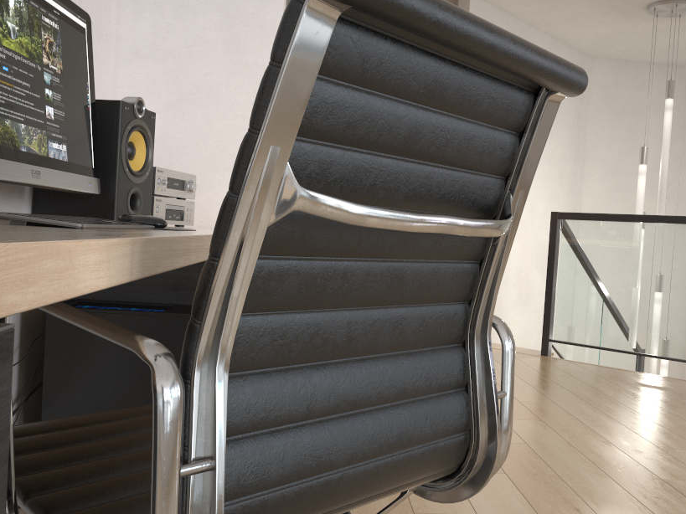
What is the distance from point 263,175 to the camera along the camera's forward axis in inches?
25.1

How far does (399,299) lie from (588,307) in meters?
4.34

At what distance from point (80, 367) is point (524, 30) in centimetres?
551

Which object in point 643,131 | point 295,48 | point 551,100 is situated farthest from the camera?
point 643,131

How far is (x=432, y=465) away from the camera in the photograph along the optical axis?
950 millimetres

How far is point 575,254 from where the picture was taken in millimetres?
4976

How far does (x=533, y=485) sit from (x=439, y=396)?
1.57 m

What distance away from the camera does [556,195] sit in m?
7.08

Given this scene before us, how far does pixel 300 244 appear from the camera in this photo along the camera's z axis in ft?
2.37

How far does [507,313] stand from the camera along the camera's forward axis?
655 centimetres

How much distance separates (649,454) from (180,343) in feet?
6.06

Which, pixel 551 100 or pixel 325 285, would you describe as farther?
pixel 551 100

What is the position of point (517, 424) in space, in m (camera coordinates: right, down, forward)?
(0.74, 0.71, 3.11)

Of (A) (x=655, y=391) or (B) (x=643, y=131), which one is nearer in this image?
(A) (x=655, y=391)

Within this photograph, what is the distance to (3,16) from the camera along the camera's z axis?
1.50 m

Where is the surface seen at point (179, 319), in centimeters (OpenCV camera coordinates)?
(-43, 16, 197)

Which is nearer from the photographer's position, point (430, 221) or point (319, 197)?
point (319, 197)

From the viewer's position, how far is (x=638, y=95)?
7.48 m

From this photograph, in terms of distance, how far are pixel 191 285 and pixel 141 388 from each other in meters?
0.35

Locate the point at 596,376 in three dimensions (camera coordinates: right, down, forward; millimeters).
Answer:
(1527, 718, 4403)

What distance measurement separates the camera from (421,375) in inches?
36.3

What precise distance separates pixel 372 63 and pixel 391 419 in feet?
1.36

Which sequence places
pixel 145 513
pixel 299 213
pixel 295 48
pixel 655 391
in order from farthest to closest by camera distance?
pixel 655 391 → pixel 145 513 → pixel 299 213 → pixel 295 48
